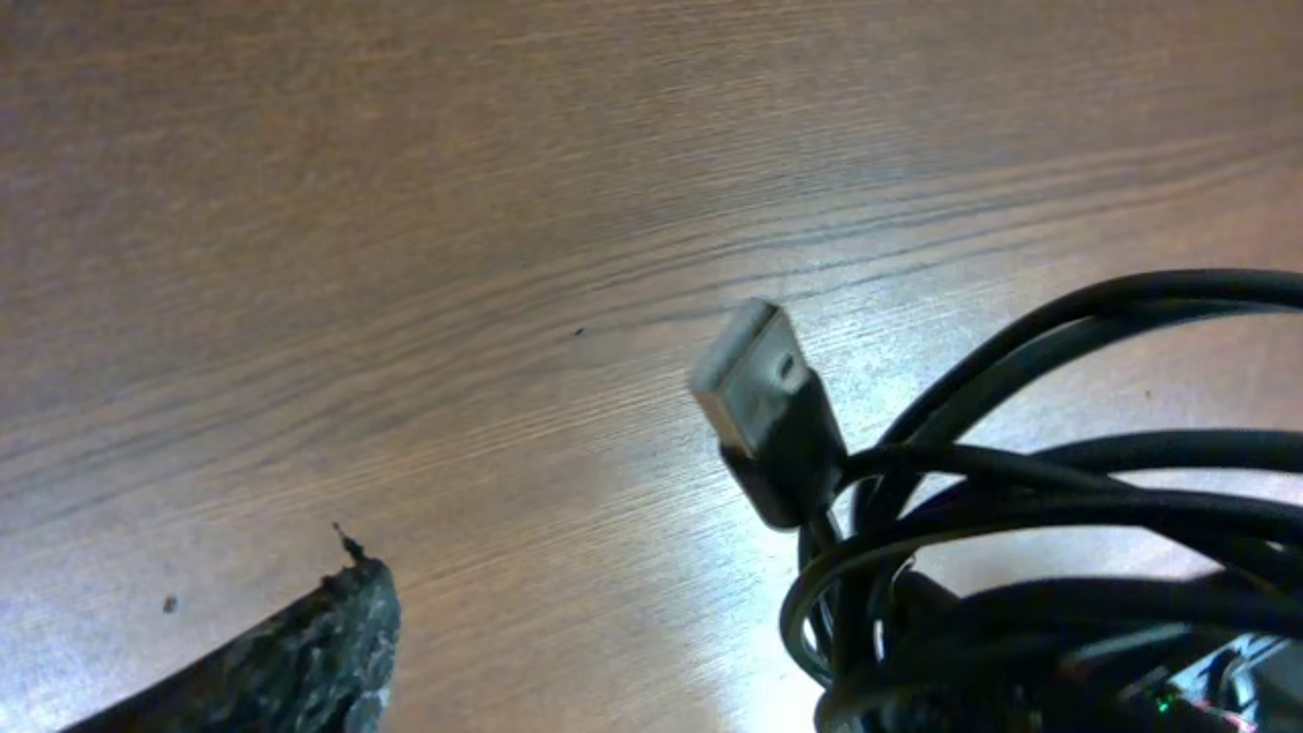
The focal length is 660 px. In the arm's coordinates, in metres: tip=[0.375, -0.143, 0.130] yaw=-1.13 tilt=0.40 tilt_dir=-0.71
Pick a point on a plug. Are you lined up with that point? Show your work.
Plug: pixel (754, 383)
Where the gripper would land: (497, 351)
Offset right in the image ~ 0.005 m
Offset up in the image ~ 0.039 m (measured parallel to the ground, though from here the point appears below the landing spot)
Image right, in the arm's axes = (cos(yaw), sin(yaw)) = (cos(-1.13), sin(-1.13)) = (0.427, -0.904)
Image up, in the arm's axes = (-sin(yaw), cos(yaw)) = (0.904, 0.427)
Move = offset right * image right + offset up * image up = 0.005 * (0.427, -0.904) + 0.039 * (0.904, 0.427) = (0.037, 0.012) m
Goal = tip + move = (0.375, -0.143) + (0.037, 0.012) = (0.412, -0.131) m
Distance to move = sqrt(0.037**2 + 0.012**2) = 0.039 m
Lined up (within 0.02 m)? 0.039 >= 0.02, so no
